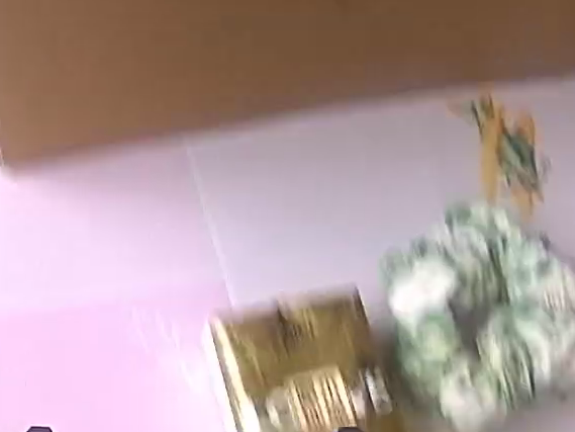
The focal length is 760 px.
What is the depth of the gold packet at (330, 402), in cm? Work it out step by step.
Actual span ≈ 5.3 cm
Edge pixels: (235, 431), (387, 385)
Span in the image = √((387 - 235)² + (431 - 385)²) = 159 px
Distance = focal length · actual span / span in the image = 760 · 5.3 / 159 = 25.3 cm
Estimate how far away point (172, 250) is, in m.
0.298
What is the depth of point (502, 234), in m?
0.284
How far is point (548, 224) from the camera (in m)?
0.322
